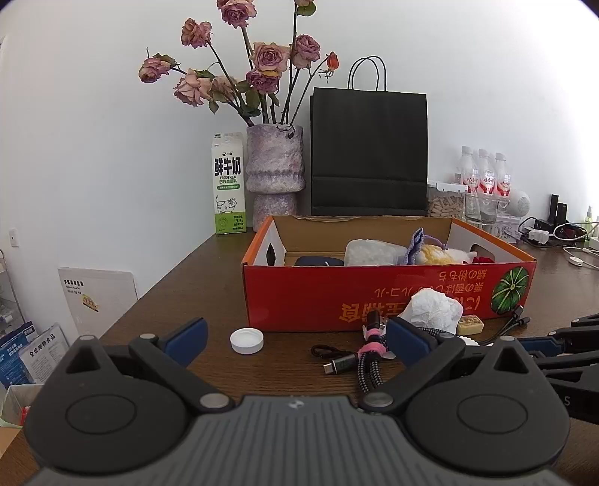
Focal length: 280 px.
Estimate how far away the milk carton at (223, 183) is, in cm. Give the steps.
True span ~ 7.0 cm
Edge pixels: (212, 184), (243, 183)
Span in pixels = sqrt((243 - 212)**2 + (184 - 183)**2) = 31 px
Depth = focal length * true span / span in pixels = 280 * 7.0 / 31 = 63.2 cm
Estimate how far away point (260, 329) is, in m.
0.262
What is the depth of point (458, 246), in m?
0.424
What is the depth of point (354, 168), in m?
0.564
